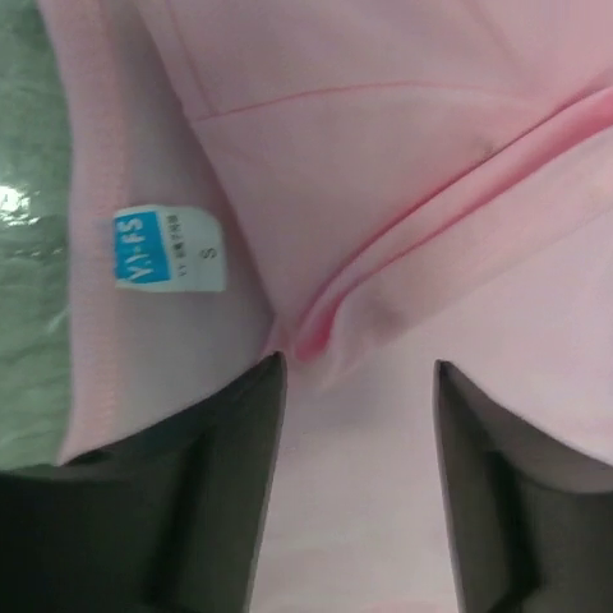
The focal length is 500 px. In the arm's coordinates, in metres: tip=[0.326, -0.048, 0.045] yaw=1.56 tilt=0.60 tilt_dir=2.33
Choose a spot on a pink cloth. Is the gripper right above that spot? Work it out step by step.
Pink cloth: pixel (585, 307)
Spot straight below the gripper: (322, 321)
Error right in the picture ≈ 0.131 m
Error up in the picture ≈ -0.023 m (measured parallel to the ground, though from here the point appears above the landing spot)
Picture right, in the arm's axes = (cos(yaw), sin(yaw)) = (cos(1.56), sin(1.56)) = (0.011, 1.000)
Picture up, in the arm's axes = (-sin(yaw), cos(yaw)) = (-1.000, 0.011)
Move = error right · picture right + error up · picture up = 0.131 · (0.011, 1.000) + (-0.023) · (-1.000, 0.011) = (0.024, 0.131) m
Goal = tip + move = (0.326, -0.048) + (0.024, 0.131) = (0.350, 0.083) m
Length of the move = √(0.024² + 0.131²) = 0.133 m
Lined up (within 0.02 m)? 0.133 ≥ 0.02, so no
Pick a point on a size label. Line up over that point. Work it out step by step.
Size label: pixel (164, 248)
Spot straight below the gripper: (322, 321)
Error right in the picture ≈ -0.046 m
Error up in the picture ≈ 0.036 m
Picture right, in the arm's axes = (cos(yaw), sin(yaw)) = (cos(1.56), sin(1.56)) = (0.011, 1.000)
Picture up, in the arm's axes = (-sin(yaw), cos(yaw)) = (-1.000, 0.011)
Move = error right · picture right + error up · picture up = -0.046 · (0.011, 1.000) + 0.036 · (-1.000, 0.011) = (-0.037, -0.046) m
Goal = tip + move = (0.326, -0.048) + (-0.037, -0.046) = (0.289, -0.094) m
Length of the move = √((-0.037)² + (-0.046)²) = 0.059 m
Lined up already (within 0.02 m)? 0.059 ≥ 0.02, so no
